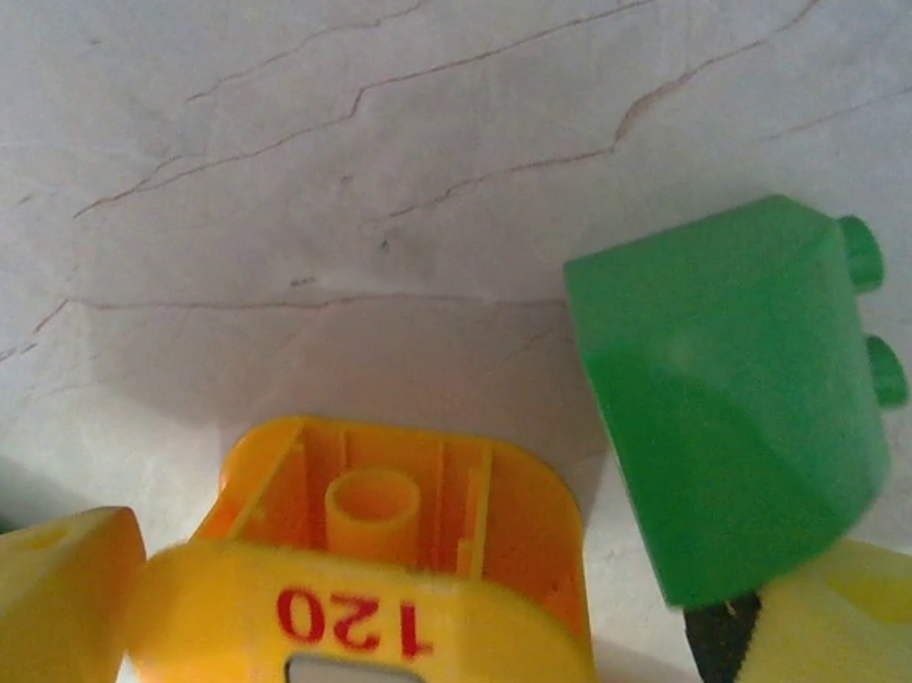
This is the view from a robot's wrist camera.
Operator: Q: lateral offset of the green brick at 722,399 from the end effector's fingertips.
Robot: Estimate: 0.031 meters right.
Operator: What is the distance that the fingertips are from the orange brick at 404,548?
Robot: About 0.007 meters straight-line.
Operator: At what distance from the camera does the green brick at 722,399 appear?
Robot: Its depth is about 0.062 meters.
